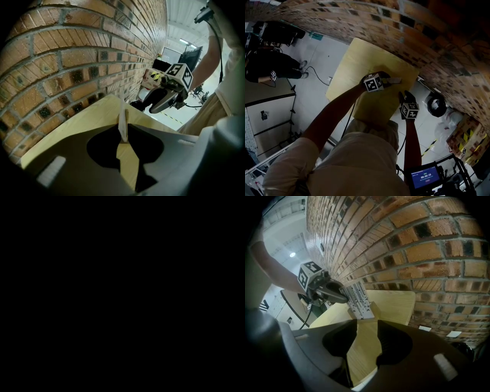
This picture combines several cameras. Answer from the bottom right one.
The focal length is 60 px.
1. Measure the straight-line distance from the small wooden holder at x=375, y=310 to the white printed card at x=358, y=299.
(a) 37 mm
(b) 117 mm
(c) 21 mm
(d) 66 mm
(d) 66 mm
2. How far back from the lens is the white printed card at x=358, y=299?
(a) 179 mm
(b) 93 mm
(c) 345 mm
(a) 179 mm
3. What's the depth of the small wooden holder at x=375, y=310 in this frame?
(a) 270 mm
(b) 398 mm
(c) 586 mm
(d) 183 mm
(d) 183 mm
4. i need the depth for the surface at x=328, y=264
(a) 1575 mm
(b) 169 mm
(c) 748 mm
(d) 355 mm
(c) 748 mm
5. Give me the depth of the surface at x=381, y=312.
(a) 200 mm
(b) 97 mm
(a) 200 mm
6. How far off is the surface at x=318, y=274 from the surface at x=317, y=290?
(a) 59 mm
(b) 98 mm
(a) 59 mm
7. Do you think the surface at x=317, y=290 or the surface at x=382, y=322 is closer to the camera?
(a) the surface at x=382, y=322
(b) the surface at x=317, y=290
(a) the surface at x=382, y=322
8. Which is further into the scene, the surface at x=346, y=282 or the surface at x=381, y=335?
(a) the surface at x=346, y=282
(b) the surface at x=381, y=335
(a) the surface at x=346, y=282
